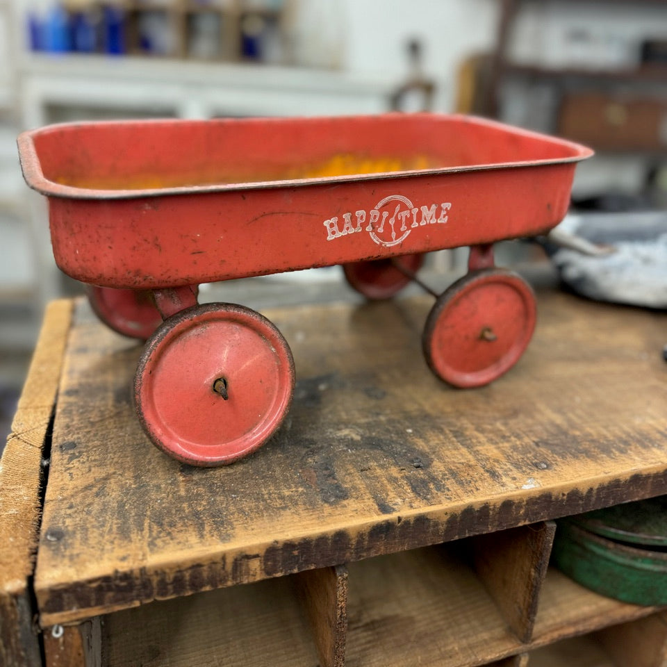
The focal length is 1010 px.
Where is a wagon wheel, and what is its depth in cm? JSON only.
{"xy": [213, 384], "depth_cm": 54.0}
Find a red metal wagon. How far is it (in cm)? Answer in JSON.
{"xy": [289, 222], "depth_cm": 52.8}
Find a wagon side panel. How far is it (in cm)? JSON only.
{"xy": [300, 226], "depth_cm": 53.1}
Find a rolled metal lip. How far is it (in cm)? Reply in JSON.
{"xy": [79, 192], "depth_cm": 48.5}
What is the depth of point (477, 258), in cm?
62.7
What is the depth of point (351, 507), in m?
0.517
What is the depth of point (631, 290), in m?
0.749
